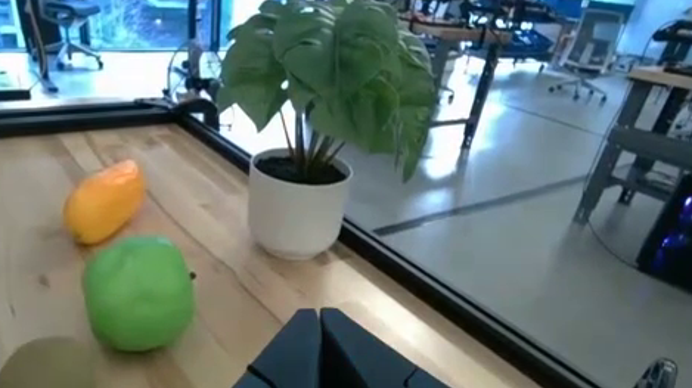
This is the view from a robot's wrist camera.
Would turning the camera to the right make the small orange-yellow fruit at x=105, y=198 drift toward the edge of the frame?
Yes.
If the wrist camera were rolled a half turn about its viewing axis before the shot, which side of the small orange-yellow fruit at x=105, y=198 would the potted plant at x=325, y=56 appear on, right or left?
Left.
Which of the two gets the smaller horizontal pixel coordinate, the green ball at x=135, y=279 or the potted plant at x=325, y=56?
The green ball.
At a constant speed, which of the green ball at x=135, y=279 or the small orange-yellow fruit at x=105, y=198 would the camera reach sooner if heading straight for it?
The green ball.
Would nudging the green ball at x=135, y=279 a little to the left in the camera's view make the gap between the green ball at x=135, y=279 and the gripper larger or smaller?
Larger.
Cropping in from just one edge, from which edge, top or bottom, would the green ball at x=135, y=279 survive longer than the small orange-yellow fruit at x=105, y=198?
Top.
